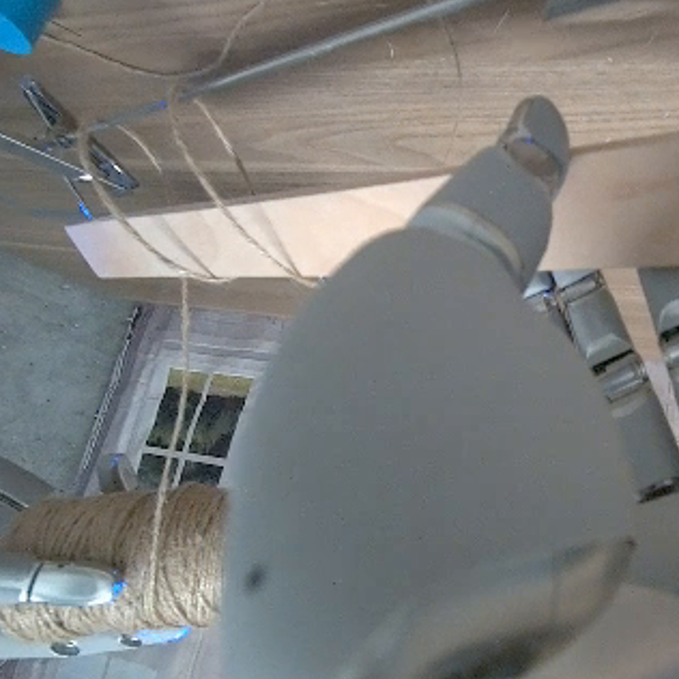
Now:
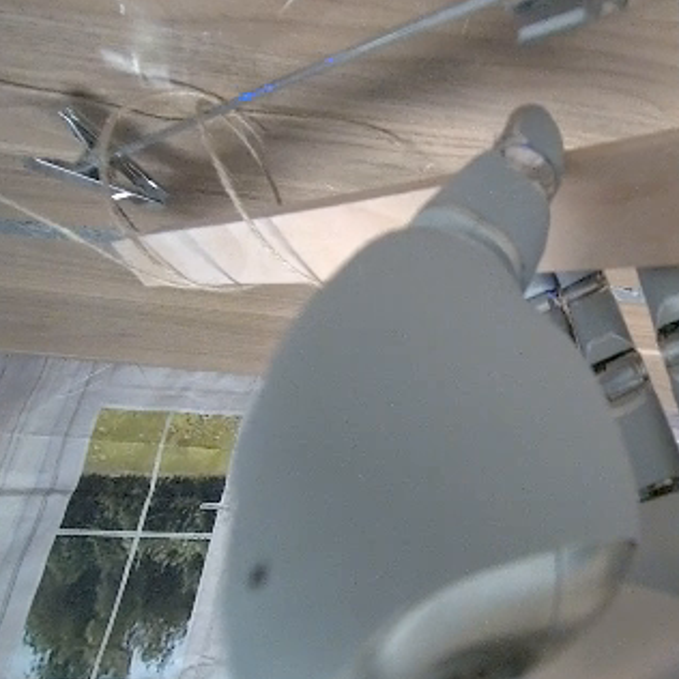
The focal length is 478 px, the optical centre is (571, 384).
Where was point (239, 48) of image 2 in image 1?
[464, 66]
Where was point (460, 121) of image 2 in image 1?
[634, 96]
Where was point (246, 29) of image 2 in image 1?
[469, 50]
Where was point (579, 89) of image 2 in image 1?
out of view
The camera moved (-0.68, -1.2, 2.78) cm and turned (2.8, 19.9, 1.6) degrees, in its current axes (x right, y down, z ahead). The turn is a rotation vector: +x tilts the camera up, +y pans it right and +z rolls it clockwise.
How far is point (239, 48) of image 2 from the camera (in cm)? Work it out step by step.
Same point in image 1: (464, 66)
Lens distortion: small, but non-square pixels can throw off triangulation
Depth by eye ≈ 21.2 cm
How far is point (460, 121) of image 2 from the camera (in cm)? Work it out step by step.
Same point in image 1: (634, 96)
Lens distortion: small, but non-square pixels can throw off triangulation
Depth by eye ≈ 24.2 cm
